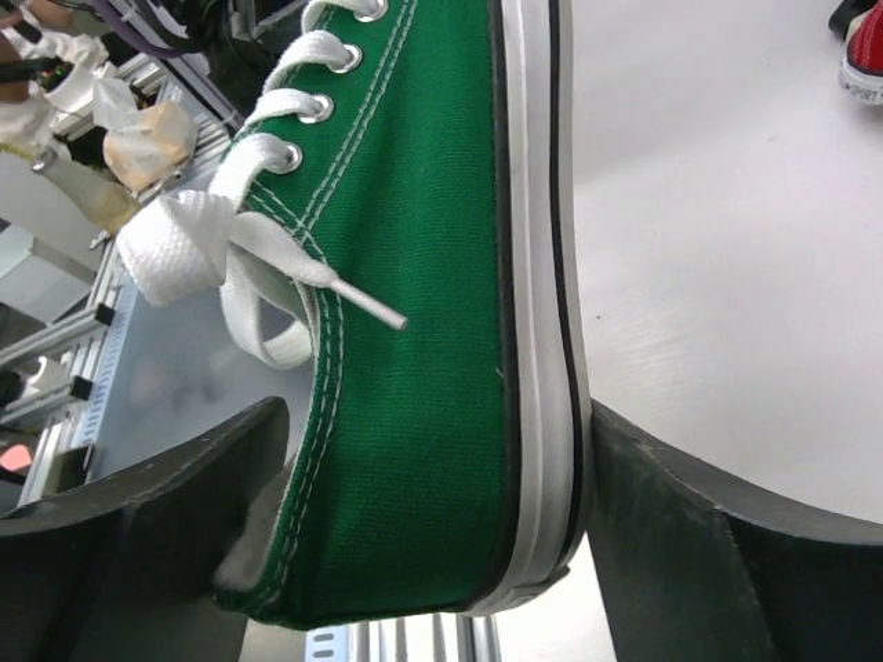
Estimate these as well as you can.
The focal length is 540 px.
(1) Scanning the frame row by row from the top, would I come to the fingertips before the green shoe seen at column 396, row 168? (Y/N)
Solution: N.
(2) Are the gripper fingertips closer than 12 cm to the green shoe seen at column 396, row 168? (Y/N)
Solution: Y.
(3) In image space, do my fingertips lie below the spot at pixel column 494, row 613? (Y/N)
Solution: N.
